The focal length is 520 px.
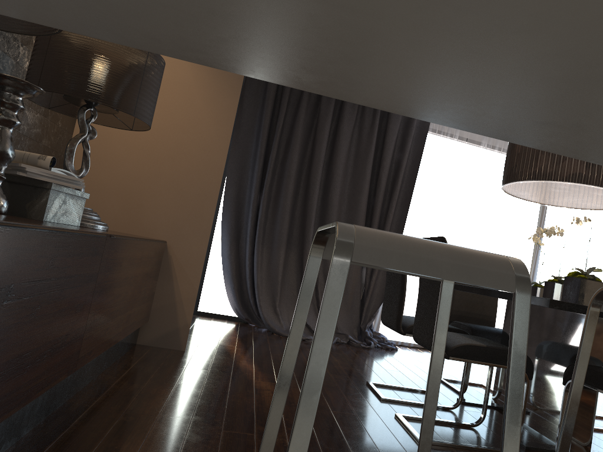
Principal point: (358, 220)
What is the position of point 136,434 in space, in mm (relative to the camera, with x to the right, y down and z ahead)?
(-803, 770, 1870)

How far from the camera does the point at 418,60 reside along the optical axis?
564 millimetres

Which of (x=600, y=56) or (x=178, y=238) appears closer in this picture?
(x=600, y=56)

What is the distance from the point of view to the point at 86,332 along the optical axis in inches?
78.8

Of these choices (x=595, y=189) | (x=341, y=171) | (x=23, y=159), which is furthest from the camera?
(x=341, y=171)

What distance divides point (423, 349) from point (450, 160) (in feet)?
7.13

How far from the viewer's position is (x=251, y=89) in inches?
206

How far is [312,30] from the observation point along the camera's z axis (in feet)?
1.77

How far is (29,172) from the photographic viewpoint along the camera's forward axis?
200cm

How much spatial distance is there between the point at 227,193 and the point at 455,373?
275 centimetres

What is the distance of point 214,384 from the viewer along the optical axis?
2739 millimetres

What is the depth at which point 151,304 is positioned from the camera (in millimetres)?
3330

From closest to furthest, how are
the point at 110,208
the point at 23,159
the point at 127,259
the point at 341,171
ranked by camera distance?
1. the point at 23,159
2. the point at 127,259
3. the point at 110,208
4. the point at 341,171

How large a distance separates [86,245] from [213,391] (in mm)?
1137

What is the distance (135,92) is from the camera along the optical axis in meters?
2.52

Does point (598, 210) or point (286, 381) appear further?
point (598, 210)

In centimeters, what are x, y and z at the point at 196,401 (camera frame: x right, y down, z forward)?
(-74, 83, 238)

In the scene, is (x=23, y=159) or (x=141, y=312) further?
(x=141, y=312)

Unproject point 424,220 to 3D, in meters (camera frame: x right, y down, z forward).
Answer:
(0.75, -0.01, 5.91)

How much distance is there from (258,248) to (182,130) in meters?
1.80

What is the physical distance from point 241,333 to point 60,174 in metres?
2.73

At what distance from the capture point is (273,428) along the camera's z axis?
3.69 feet

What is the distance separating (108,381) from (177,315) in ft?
3.20
